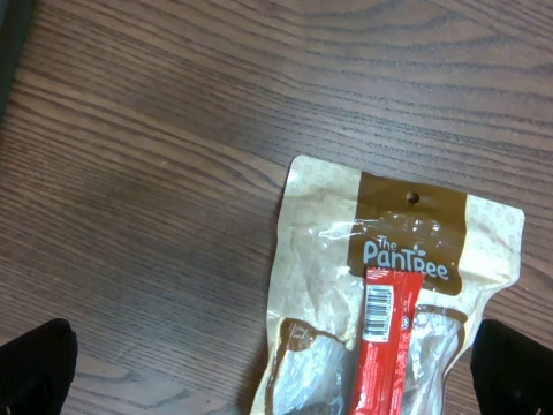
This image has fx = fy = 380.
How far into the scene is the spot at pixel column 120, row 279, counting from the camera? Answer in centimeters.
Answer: 23.8 cm
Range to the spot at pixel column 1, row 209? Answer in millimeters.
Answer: 228 mm
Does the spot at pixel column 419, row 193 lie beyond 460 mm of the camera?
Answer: no
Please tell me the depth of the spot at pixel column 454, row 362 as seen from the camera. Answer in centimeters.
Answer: 24.2 cm
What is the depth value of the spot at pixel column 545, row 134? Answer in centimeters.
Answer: 23.8 cm
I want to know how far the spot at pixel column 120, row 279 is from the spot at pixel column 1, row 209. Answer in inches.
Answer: 3.4 in
